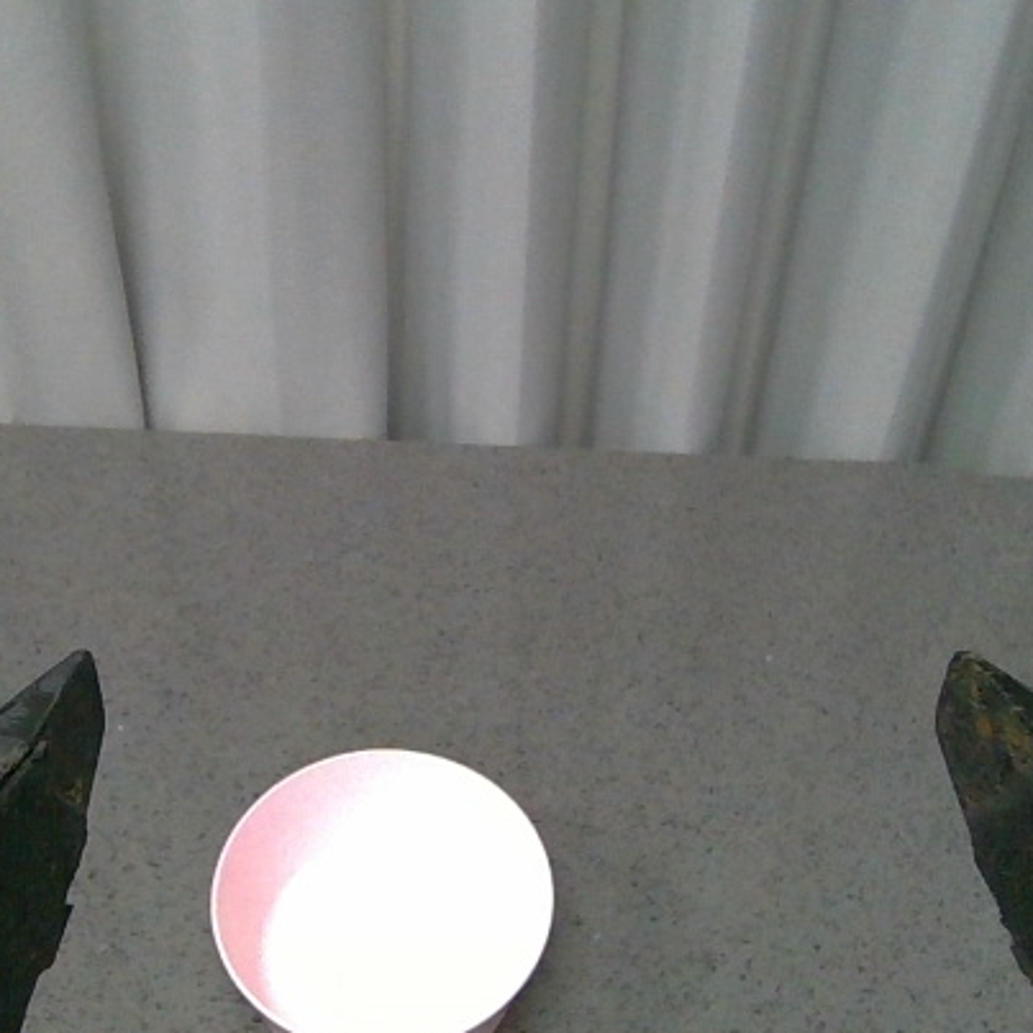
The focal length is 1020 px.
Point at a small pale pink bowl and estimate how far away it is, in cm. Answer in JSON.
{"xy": [383, 883], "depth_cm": 41.4}
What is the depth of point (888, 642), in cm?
54.7
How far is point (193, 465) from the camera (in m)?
0.698
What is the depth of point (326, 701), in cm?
50.6
